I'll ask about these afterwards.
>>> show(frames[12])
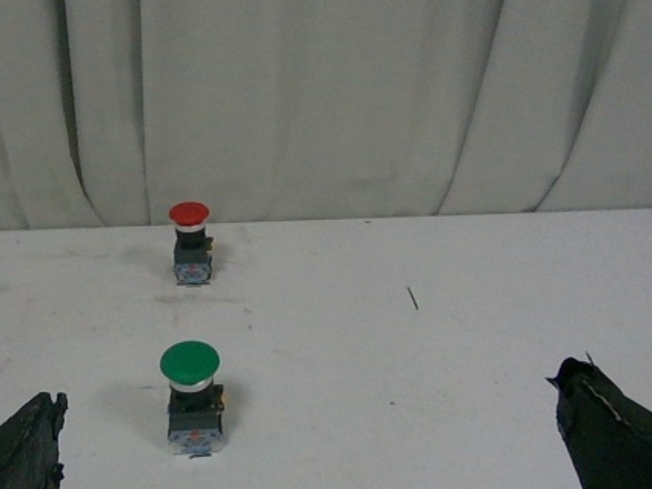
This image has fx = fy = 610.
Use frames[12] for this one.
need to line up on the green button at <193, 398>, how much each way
About 3.7 centimeters left and 20.6 centimeters down.
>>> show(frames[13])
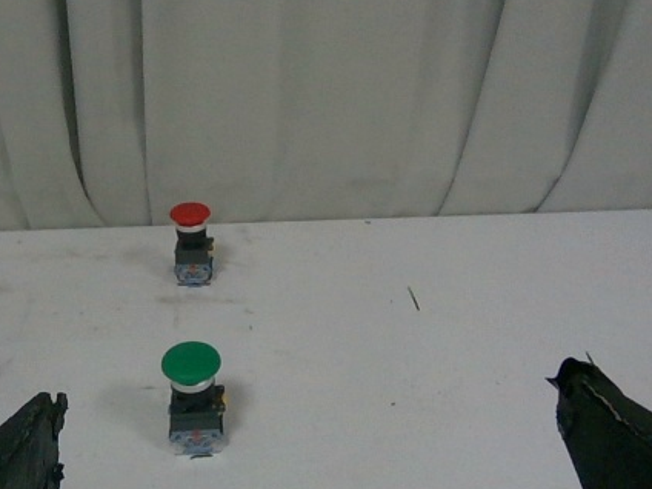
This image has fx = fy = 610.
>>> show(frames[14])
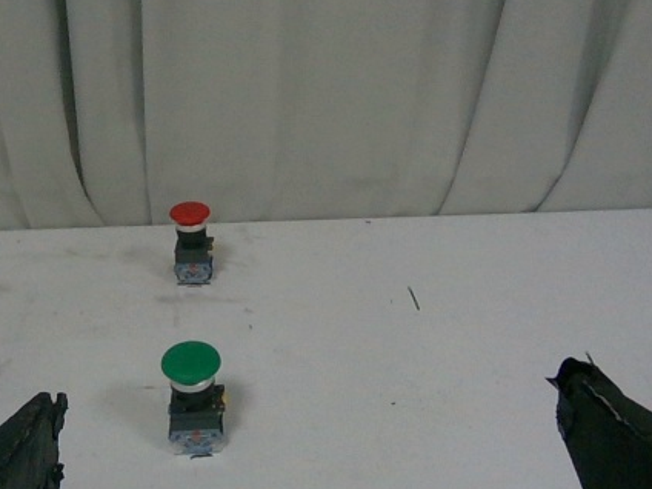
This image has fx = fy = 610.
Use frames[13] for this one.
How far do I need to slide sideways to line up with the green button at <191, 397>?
For the green button at <191, 397>: 3.8 centimeters left.
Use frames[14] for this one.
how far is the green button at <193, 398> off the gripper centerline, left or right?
My estimate is 3.7 centimeters left.
